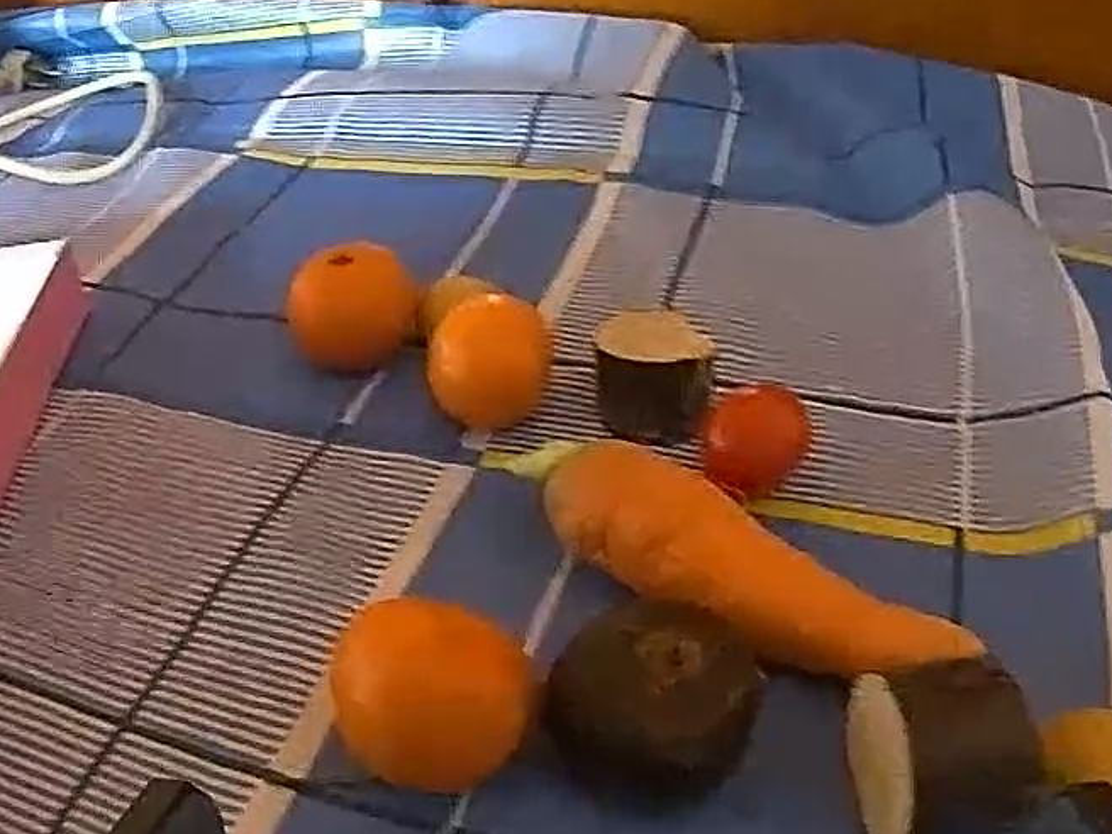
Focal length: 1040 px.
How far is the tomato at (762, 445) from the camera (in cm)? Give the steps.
True size ≈ 2.6 cm
Opposite edges: (710, 406), (796, 470)
Size in pixels = √((796 - 710)² + (470 - 406)²) = 107 px
Distance = focal length × true size / size in pixels = 1040 × 2.6 / 107 = 25.3 cm
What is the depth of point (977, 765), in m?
0.17
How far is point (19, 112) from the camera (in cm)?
48.3
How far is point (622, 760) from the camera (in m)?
0.19
